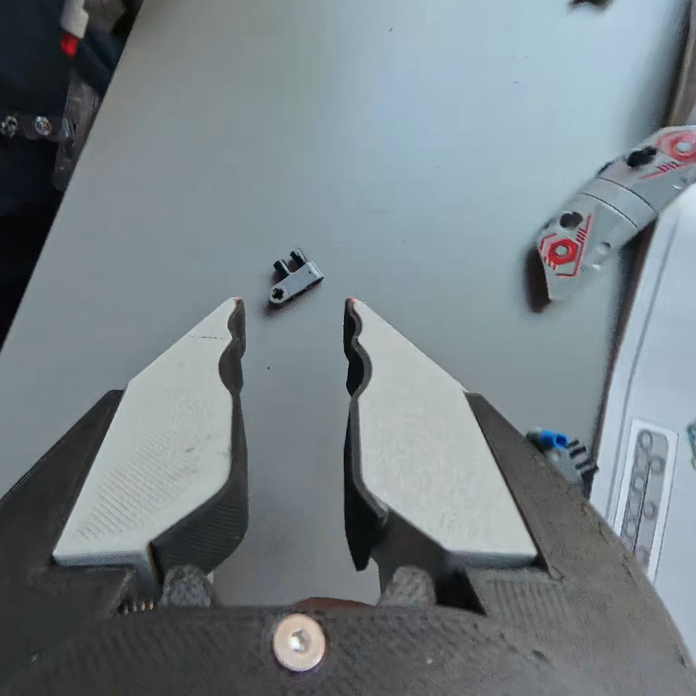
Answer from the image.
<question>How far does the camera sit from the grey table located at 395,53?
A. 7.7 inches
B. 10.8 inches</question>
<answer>A. 7.7 inches</answer>
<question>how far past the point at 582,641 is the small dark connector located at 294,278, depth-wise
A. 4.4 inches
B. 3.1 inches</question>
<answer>A. 4.4 inches</answer>
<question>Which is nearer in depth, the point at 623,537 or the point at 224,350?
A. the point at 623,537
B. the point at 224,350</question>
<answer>B. the point at 224,350</answer>
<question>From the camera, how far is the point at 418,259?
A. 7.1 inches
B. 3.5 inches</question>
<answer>A. 7.1 inches</answer>
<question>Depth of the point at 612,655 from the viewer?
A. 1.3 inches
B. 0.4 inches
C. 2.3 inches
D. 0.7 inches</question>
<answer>C. 2.3 inches</answer>
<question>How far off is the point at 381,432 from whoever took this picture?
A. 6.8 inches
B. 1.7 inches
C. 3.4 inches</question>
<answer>C. 3.4 inches</answer>
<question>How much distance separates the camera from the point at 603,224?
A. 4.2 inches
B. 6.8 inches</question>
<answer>B. 6.8 inches</answer>
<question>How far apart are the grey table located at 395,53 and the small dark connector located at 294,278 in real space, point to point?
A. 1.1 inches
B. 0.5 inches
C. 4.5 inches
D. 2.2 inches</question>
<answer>C. 4.5 inches</answer>
